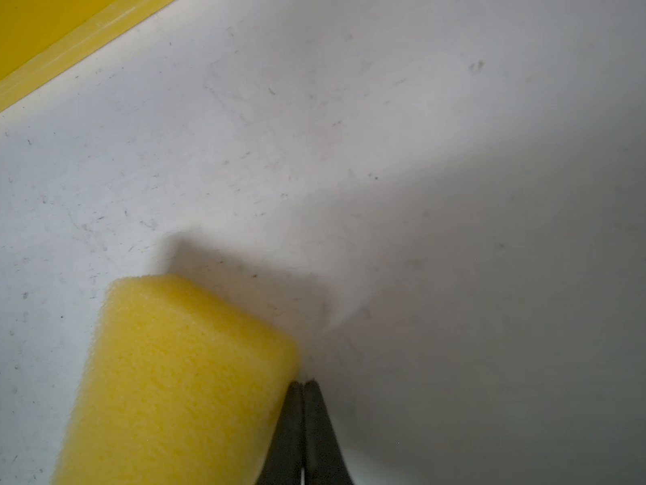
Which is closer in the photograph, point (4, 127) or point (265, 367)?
point (265, 367)

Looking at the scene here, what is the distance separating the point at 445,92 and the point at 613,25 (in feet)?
0.148

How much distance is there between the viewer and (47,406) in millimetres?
130

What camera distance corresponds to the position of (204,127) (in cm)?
11.1

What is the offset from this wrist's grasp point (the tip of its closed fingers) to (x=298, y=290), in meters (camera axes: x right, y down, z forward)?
(-0.002, -0.032, 0.008)

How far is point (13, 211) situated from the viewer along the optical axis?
138 millimetres

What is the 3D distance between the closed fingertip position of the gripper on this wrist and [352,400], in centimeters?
1.9

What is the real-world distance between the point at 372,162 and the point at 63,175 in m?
0.154

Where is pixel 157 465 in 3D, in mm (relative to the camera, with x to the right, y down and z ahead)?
(-55, 69, 88)

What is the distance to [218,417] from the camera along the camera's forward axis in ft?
0.287

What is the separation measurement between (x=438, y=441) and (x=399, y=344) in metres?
0.031

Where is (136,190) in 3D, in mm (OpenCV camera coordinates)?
(-86, -22, 119)

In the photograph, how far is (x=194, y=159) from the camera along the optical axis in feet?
0.367

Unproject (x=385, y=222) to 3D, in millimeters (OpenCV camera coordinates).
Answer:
(21, -7, 96)

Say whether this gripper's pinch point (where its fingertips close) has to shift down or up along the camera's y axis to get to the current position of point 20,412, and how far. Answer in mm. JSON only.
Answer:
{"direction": "down", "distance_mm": 35}

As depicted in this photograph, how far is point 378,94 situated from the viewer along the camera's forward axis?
96mm

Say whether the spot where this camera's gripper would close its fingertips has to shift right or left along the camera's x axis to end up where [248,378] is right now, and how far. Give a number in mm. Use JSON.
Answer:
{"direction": "left", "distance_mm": 17}

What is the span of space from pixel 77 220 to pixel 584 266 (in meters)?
0.202

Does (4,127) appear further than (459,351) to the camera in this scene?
Yes

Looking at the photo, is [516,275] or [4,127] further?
[4,127]

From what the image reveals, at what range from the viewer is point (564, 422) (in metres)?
0.085

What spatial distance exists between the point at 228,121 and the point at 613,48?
0.124 metres

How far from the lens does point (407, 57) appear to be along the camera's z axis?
9.4 cm

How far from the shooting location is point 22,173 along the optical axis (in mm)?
137
